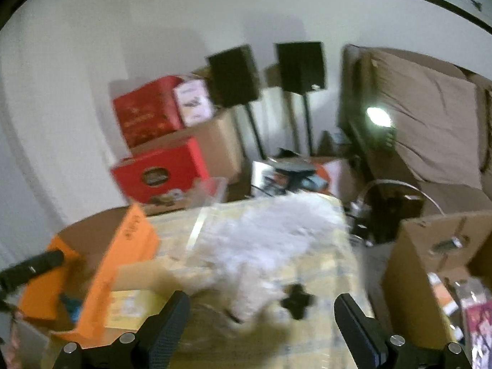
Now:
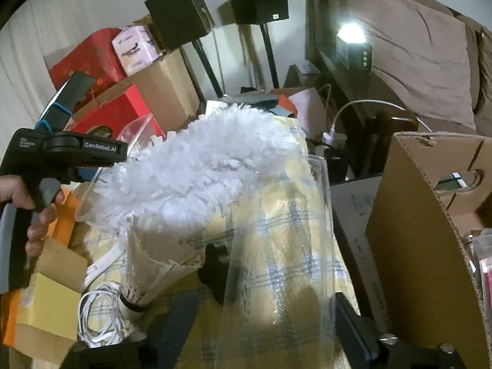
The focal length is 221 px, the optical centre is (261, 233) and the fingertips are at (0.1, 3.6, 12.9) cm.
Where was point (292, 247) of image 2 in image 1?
[339, 288]
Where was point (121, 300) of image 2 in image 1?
[228, 315]
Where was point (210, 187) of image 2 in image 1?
[289, 245]
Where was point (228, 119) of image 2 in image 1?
[300, 201]
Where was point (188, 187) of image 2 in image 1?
[276, 243]
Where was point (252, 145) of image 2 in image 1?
[315, 220]
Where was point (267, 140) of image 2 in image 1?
[324, 217]
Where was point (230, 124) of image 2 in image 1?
[302, 204]
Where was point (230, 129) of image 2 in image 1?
[302, 207]
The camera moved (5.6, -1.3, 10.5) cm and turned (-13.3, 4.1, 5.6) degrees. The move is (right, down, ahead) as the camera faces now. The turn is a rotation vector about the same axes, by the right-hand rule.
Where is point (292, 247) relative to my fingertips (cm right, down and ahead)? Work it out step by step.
In image 1: (339, 288)
Lens distortion: too large to triangulate
Estimated depth ≈ 16.7 cm
Right of the camera = (x − centre x) × depth / focal length = (292 − 261) × 16.7 / 221 = 2.3 cm
Down from the camera = (y − centre y) × depth / focal length = (247 − 233) × 16.7 / 221 = 1.1 cm
Offset = (right, down, depth) − fingertips = (2.3, 1.1, 16.7) − (0.1, 3.6, 12.9) = (2.2, -2.5, 3.8) cm
Would closing now pinch that exact spot? no
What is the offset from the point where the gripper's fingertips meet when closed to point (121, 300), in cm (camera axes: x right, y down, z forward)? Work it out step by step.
In image 1: (228, 315)
Lens distortion: too large to triangulate
Estimated depth ≈ 14.2 cm
Right of the camera ≈ -11.0 cm
Down from the camera ≈ 5.2 cm
Offset = (right, down, depth) − fingertips = (-11.0, 5.2, 14.2) − (0.1, 3.6, 12.9) = (-11.1, 1.6, 1.3) cm
Would closing now pinch that exact spot? no
